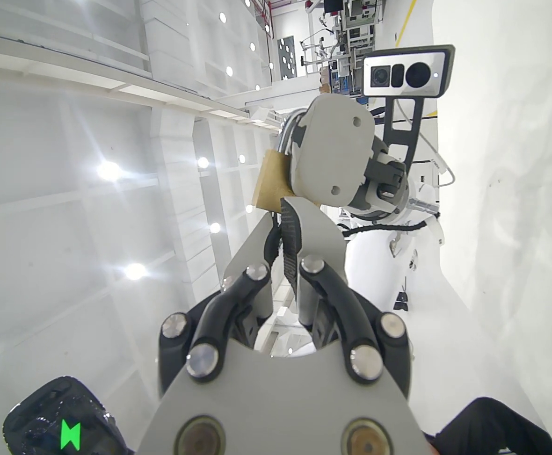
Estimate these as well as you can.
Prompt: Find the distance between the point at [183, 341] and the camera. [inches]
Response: approximately 3 inches

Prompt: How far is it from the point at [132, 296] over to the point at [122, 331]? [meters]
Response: approximately 0.69 meters

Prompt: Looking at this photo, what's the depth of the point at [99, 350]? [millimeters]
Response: approximately 4106 millimeters

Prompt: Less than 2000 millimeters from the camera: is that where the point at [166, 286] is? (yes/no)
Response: no

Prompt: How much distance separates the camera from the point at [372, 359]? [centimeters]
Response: approximately 6 centimeters

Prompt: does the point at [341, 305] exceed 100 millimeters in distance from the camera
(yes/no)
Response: no

